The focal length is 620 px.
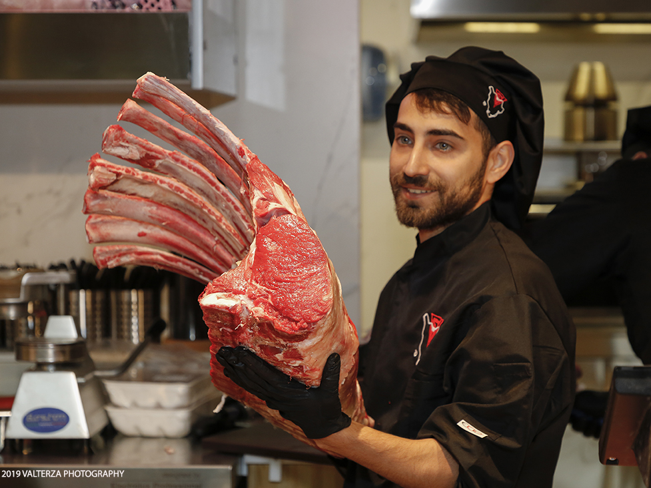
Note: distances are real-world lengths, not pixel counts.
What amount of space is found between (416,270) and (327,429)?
512mm

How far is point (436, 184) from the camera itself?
1.26 m

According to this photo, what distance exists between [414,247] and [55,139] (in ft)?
5.98

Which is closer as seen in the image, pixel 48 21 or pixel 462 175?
pixel 462 175

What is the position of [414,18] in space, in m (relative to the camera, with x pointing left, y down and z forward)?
(-0.38, -0.95, 2.62)

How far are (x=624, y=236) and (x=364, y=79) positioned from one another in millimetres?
1886

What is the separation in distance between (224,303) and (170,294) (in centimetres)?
140

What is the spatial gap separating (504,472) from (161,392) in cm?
93

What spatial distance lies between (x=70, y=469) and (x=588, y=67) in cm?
271

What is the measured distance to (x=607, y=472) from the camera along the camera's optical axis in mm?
2178

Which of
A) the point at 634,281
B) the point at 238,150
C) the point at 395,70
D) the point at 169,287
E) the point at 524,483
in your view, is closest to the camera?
the point at 238,150

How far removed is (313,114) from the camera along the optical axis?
215cm

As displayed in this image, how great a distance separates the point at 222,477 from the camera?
57.3 inches

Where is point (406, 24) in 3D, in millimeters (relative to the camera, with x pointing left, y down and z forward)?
(-431, -1166, 3302)

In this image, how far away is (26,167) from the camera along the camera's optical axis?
2.31m

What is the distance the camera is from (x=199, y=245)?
1.18 metres

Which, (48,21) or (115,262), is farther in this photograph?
(48,21)

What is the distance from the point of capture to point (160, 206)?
3.84ft

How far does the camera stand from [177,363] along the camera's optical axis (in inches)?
70.7

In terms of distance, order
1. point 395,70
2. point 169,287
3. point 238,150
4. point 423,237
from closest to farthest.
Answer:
1. point 238,150
2. point 423,237
3. point 169,287
4. point 395,70

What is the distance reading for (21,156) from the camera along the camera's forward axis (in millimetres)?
2305

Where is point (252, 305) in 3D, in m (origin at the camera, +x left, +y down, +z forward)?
(0.10, 0.08, 0.83)

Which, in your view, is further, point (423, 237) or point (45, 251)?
point (45, 251)
